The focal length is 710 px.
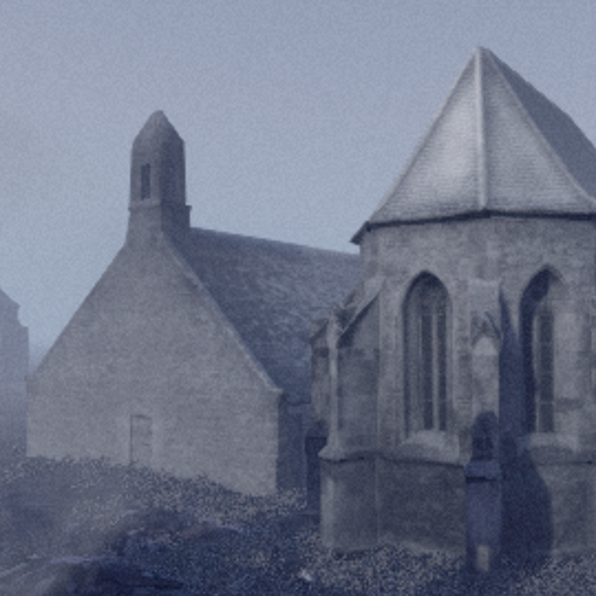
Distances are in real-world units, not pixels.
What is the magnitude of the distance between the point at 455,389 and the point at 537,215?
409 cm

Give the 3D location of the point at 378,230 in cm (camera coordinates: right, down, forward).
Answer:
(190, -151, 1601)

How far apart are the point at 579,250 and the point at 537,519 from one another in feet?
19.1

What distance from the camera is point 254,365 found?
22.6 metres

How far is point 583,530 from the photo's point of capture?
14.4 meters

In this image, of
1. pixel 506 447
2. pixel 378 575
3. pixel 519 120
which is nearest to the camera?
pixel 378 575

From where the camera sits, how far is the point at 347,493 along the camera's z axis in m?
15.3

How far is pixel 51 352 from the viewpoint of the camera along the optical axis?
97.4 feet

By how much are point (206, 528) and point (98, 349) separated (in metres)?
12.6

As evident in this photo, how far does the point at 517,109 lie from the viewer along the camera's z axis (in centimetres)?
1658

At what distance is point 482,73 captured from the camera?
56.1 ft

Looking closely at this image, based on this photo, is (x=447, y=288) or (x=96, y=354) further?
(x=96, y=354)

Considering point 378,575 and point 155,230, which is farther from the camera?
point 155,230

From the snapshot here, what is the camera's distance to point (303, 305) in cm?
2842

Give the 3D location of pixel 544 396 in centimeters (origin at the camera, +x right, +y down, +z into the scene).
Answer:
(546, 218, 1492)

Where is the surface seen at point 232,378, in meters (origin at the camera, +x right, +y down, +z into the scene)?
(-1.96, 2.63, 23.09)

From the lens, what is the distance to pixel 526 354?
14863 mm

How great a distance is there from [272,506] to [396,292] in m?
7.65

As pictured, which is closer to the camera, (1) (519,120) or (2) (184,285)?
(1) (519,120)

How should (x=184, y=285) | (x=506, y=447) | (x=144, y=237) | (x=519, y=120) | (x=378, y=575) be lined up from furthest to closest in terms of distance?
1. (x=144, y=237)
2. (x=184, y=285)
3. (x=519, y=120)
4. (x=506, y=447)
5. (x=378, y=575)

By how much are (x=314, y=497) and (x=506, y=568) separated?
6.41 metres

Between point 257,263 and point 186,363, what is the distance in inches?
239

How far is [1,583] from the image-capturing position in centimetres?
1468
